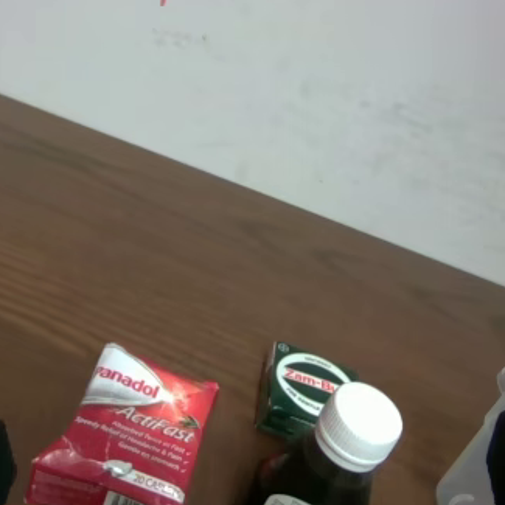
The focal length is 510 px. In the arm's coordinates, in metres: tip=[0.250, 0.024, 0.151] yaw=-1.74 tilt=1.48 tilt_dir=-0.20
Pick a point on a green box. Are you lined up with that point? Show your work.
Green box: pixel (302, 379)
Going straight down, the gripper lands: below the image
Gap right in the image ≈ 0.093 m
Gap up in the image ≈ 0.178 m
Image right, in the arm's axes = (cos(yaw), sin(yaw)) = (cos(-1.74), sin(-1.74)) = (-0.168, -0.986)
Image up, in the arm's axes = (-sin(yaw), cos(yaw)) = (0.986, -0.168)
Move = gap right × image right + gap up × image up = 0.093 × (-0.168, -0.986) + 0.178 × (0.986, -0.168) = (0.160, -0.122) m
Target = tip + move = (0.250, 0.024) + (0.160, -0.122) = (0.410, -0.098) m
Distance to move = √(0.160² + (-0.122)²) = 0.201 m
Lined up (within 0.02 m)? 0.201 ≥ 0.02, so no
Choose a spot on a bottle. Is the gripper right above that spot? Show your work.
Bottle: pixel (313, 485)
Going straight down, the gripper lands: below the image
Gap right in the image ≈ 0.064 m
Gap up in the image ≈ 0.063 m
Image right, in the arm's axes = (cos(yaw), sin(yaw)) = (cos(-1.74), sin(-1.74)) = (-0.168, -0.986)
Image up, in the arm's axes = (-sin(yaw), cos(yaw)) = (0.986, -0.168)
Move = gap right × image right + gap up × image up = 0.064 × (-0.168, -0.986) + 0.063 × (0.986, -0.168) = (0.051, -0.074) m
Target = tip + move = (0.250, 0.024) + (0.051, -0.074) = (0.301, -0.050) m
Distance to move = √(0.051² + (-0.074)²) = 0.090 m
Lined up (within 0.02 m)? 0.090 ≥ 0.02, so no
